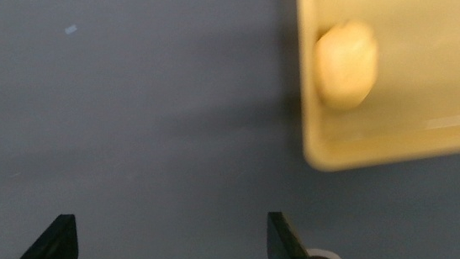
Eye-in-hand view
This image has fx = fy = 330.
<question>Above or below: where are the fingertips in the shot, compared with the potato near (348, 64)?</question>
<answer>Below.</answer>
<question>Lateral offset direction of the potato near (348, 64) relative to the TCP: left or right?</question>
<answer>Right.</answer>
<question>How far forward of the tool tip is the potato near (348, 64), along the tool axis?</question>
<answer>17.8 centimetres.</answer>
